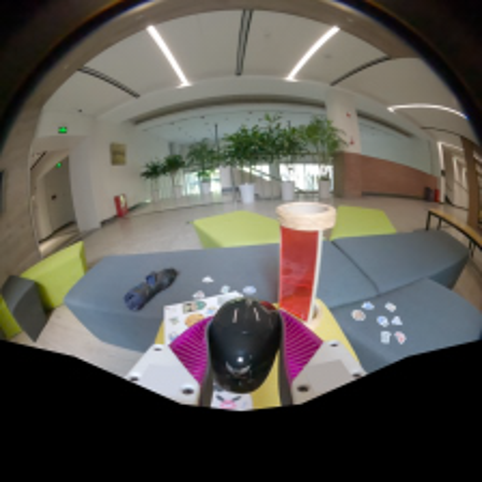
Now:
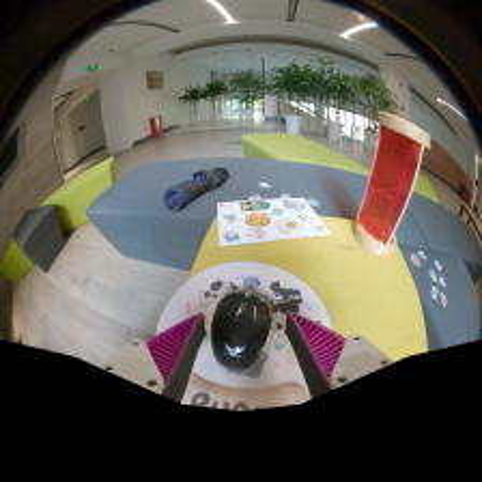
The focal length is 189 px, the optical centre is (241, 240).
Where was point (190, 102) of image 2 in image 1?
[151, 178]
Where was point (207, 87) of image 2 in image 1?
[166, 162]
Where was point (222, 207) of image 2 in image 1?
[168, 310]
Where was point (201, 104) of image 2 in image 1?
[161, 180]
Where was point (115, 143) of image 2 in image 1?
[84, 221]
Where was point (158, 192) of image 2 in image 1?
[120, 291]
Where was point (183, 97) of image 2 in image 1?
[145, 174]
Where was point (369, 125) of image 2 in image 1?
[321, 174]
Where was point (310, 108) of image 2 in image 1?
[263, 171]
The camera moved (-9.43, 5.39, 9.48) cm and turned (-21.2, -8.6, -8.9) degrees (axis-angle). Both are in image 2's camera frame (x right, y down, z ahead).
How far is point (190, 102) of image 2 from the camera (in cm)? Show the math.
Match in image 1: (151, 178)
Lens distortion: too large to triangulate
Depth by eye ≈ 479.0 cm
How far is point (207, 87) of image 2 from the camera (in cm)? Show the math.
Match in image 1: (166, 162)
Lens distortion: too large to triangulate
Depth by eye ≈ 440.8 cm
